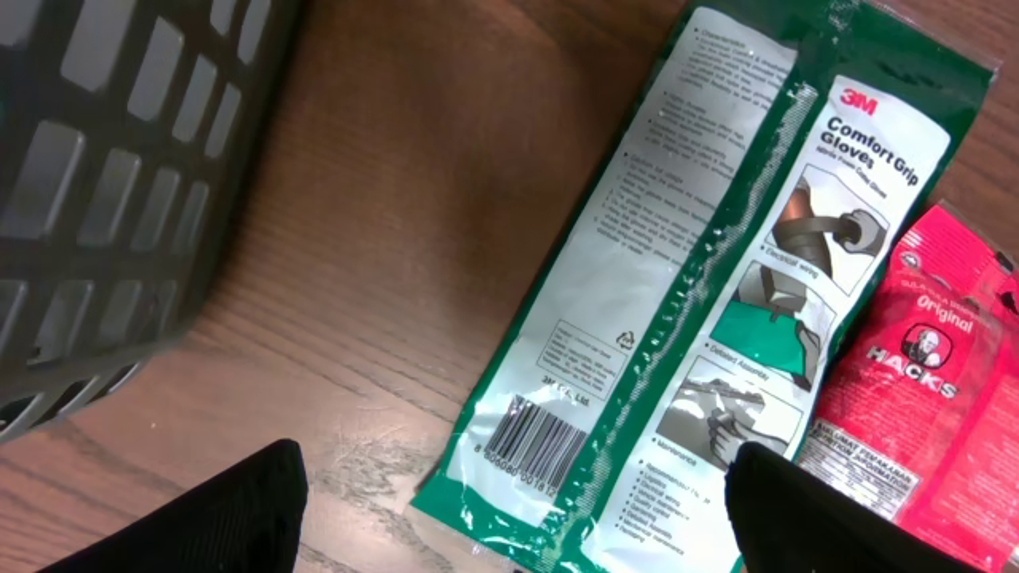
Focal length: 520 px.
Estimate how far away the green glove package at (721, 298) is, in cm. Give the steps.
Physical span ≈ 12.6 cm
Edge pixels: (571, 218), (828, 355)
Span in the image = √((828 - 571)² + (355 - 218)²) = 291 px
Depth = focal length · physical span / span in the image = 520 · 12.6 / 291 = 22.5 cm
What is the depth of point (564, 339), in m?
0.225
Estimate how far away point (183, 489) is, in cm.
22.9
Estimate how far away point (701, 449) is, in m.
0.221
